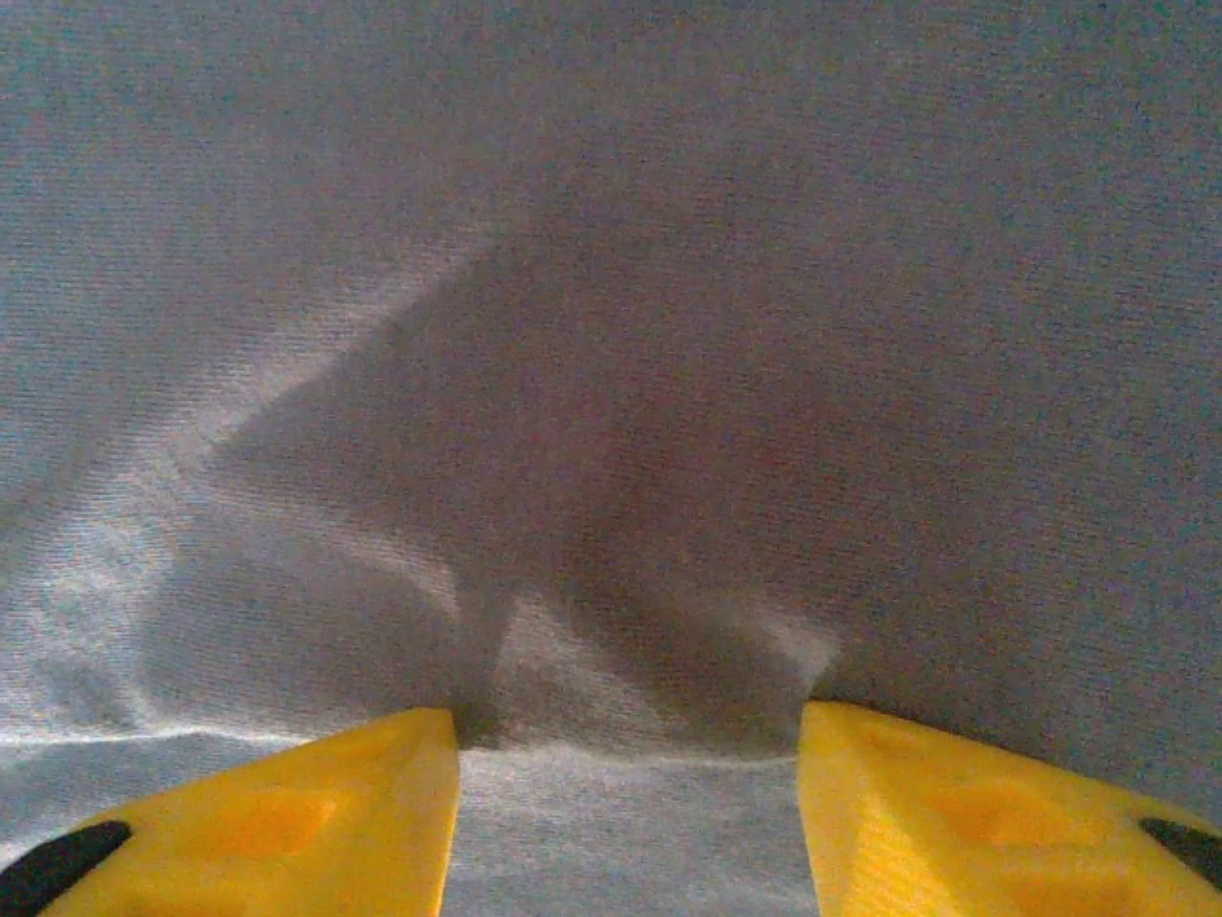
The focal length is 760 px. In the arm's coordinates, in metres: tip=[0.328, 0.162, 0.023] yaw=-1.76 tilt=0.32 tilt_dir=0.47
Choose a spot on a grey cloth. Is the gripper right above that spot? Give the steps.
Grey cloth: pixel (600, 381)
Where the gripper would land: (640, 704)
Error right in the image: about -0.004 m
Error up in the image: about 0.044 m
Image right, in the arm's axes = (cos(yaw), sin(yaw)) = (cos(-1.76), sin(-1.76)) = (-0.188, -0.982)
Image up, in the arm's axes = (-sin(yaw), cos(yaw)) = (0.982, -0.188)
Move = error right * image right + error up * image up = -0.004 * (-0.188, -0.982) + 0.044 * (0.982, -0.188) = (0.044, -0.004) m
New position = tip + move = (0.328, 0.162) + (0.044, -0.004) = (0.372, 0.158) m
Distance to move = sqrt(0.044^2 + (-0.004)^2) = 0.044 m
Lined up (within 0.02 m)? 0.044 >= 0.02, so no
